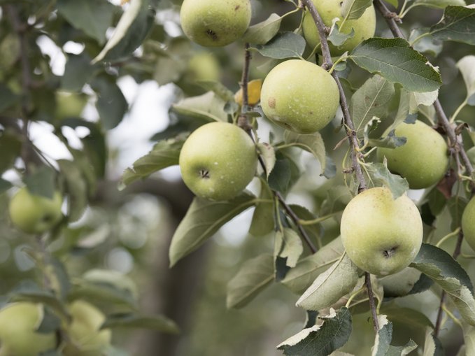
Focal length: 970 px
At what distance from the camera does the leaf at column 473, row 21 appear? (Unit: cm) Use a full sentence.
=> Along the camera's viewing axis, the leaf at column 473, row 21 is 89.8 cm out.
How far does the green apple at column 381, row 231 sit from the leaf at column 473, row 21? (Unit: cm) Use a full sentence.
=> The green apple at column 381, row 231 lies at a distance from the leaf at column 473, row 21 of about 26.8 cm.
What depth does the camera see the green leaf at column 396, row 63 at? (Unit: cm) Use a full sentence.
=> Seen from the camera, the green leaf at column 396, row 63 lies at a depth of 79.7 cm.
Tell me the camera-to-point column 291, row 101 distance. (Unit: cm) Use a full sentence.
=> Point column 291, row 101 lies at roughly 76.8 cm from the camera.
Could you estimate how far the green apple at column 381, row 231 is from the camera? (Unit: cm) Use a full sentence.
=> The green apple at column 381, row 231 lies at roughly 73.2 cm from the camera.
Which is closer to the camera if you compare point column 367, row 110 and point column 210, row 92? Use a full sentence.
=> In the comparison between point column 367, row 110 and point column 210, row 92, the closer to the camera is point column 367, row 110.
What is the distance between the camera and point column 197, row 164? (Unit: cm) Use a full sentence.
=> From where the picture was taken, point column 197, row 164 is about 83.9 cm away.
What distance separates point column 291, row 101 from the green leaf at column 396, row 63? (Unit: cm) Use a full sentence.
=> A string stretched from point column 291, row 101 to the green leaf at column 396, row 63 would measure 9.7 cm.
